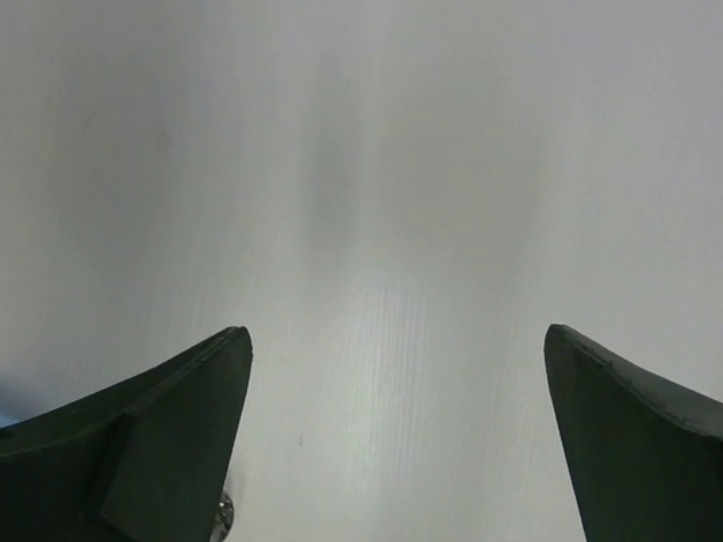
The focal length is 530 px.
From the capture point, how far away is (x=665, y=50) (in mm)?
404

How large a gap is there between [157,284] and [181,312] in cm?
2.1

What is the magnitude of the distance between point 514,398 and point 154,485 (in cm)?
33.5

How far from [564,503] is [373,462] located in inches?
6.83

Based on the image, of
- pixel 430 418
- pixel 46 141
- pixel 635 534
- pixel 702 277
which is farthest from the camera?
pixel 702 277

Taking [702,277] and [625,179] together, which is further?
[702,277]

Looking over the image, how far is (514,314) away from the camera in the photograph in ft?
1.250

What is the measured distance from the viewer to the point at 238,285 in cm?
31.9

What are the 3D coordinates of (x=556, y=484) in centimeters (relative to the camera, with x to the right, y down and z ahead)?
(15.4, 16.9, 40.8)

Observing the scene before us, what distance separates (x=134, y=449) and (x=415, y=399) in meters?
0.289

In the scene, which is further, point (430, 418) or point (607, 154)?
point (607, 154)

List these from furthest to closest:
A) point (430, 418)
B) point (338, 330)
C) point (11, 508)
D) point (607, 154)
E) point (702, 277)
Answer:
point (702, 277)
point (607, 154)
point (430, 418)
point (338, 330)
point (11, 508)

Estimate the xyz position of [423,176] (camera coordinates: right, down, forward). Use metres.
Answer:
(0.041, -0.063, 0.349)

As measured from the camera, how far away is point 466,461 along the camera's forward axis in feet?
1.246

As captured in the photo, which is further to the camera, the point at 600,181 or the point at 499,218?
the point at 600,181

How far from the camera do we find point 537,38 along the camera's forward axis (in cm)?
36.7

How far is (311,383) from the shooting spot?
339 mm

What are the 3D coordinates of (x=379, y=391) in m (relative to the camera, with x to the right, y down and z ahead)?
(0.012, 0.080, 0.353)

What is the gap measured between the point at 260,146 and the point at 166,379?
23.1 cm

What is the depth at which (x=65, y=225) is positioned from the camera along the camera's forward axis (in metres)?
0.288

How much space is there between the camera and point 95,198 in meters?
0.291

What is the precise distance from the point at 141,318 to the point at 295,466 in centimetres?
13.4

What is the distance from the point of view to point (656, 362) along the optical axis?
430 mm
